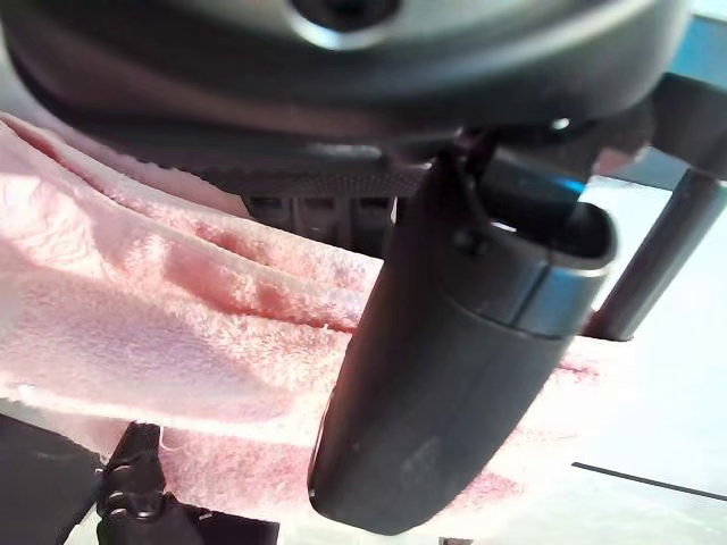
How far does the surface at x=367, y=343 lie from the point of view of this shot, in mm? Somewhere near 69 mm.
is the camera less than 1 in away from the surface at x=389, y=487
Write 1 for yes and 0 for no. 0
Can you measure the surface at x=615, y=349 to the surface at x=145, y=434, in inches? Roughly 9.2 in in a straight line.
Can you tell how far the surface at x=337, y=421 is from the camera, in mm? Around 85 mm.
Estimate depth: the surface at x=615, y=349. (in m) Around 0.108 m.
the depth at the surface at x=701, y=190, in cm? Maybe 8.0 cm.
